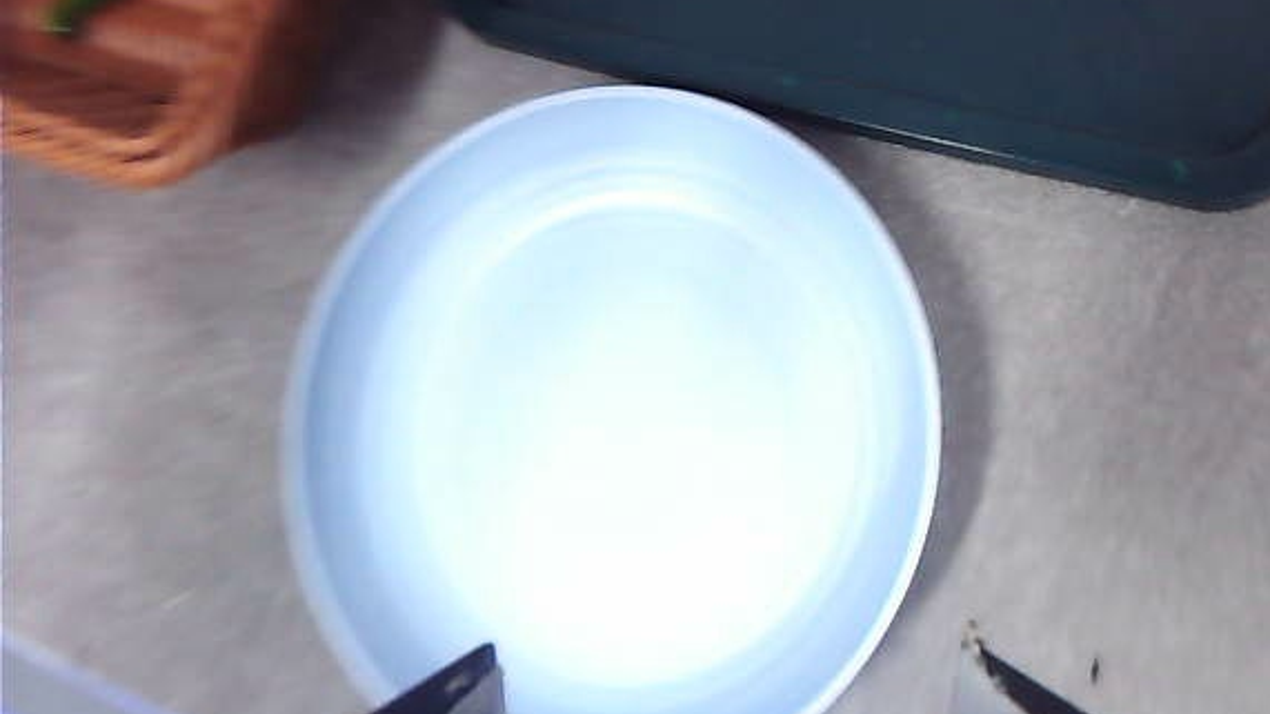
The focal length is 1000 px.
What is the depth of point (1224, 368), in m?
0.26
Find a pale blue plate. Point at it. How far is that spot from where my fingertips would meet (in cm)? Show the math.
Where the fingertips would meet: at (728, 670), depth ≈ 13.4 cm
Pale blue plate: at (359, 592), depth ≈ 32.5 cm
Forward = object depth - fingertip depth = 32.5 - 13.4 = 19.1 cm
Right of the fingertips ≈ -12.0 cm
Down from the fingertips ≈ 1.2 cm
Straight-line distance = √(forward² + right² + down²) = √(19.1² + (-12.0)² + 1.2²) = 22.6 cm
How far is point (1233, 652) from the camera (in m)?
0.26
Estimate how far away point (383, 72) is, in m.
0.34
